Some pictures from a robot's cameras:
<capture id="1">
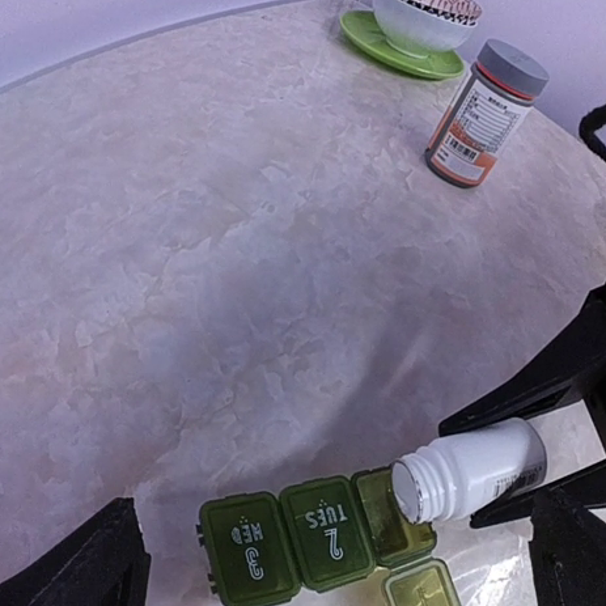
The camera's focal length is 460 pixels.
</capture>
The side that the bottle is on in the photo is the right.
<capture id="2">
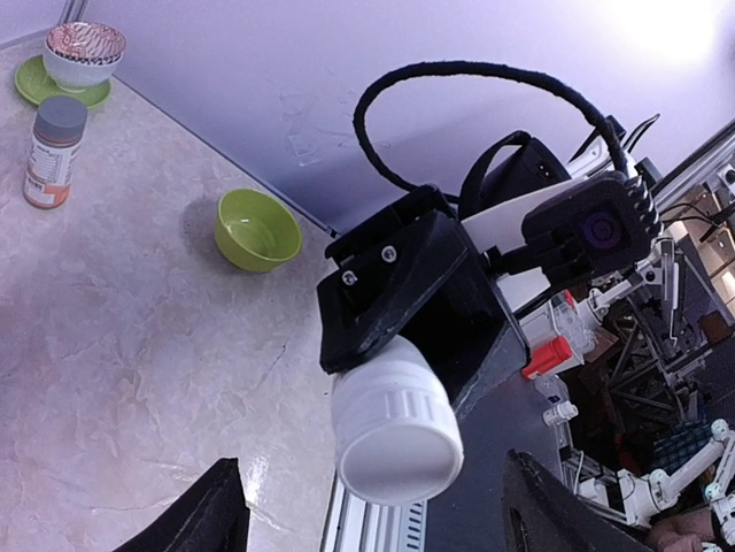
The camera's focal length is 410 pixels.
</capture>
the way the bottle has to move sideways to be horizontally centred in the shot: right.
